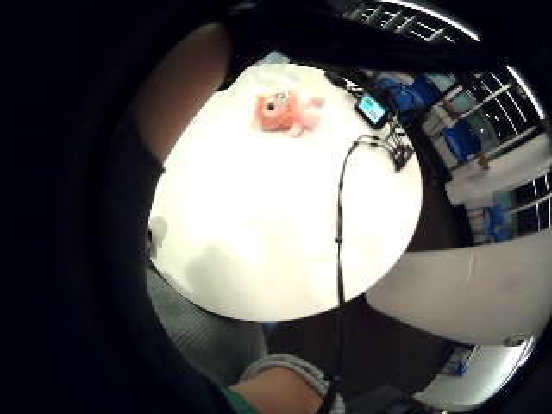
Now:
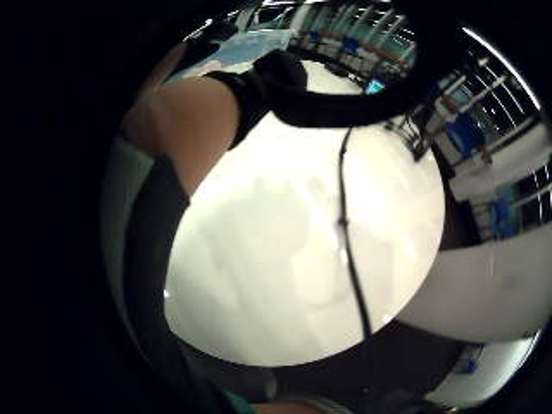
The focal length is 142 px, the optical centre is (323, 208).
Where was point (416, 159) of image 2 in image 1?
[397, 169]
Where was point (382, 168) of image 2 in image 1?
[359, 183]
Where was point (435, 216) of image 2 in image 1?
[405, 224]
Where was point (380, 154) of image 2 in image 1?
[360, 170]
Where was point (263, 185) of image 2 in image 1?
[267, 196]
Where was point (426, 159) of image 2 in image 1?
[408, 168]
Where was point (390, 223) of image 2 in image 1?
[357, 227]
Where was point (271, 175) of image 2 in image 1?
[273, 189]
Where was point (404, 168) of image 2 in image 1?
[382, 182]
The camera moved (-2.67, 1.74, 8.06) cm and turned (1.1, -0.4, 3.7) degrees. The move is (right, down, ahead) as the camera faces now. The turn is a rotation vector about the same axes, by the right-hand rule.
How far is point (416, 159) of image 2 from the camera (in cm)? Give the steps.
In image 1: (397, 169)
Lens distortion: too large to triangulate
Estimated depth ≈ 31.6 cm
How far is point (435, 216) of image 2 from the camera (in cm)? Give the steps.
In image 1: (405, 224)
Lens distortion: too large to triangulate
Estimated depth ≈ 24.8 cm
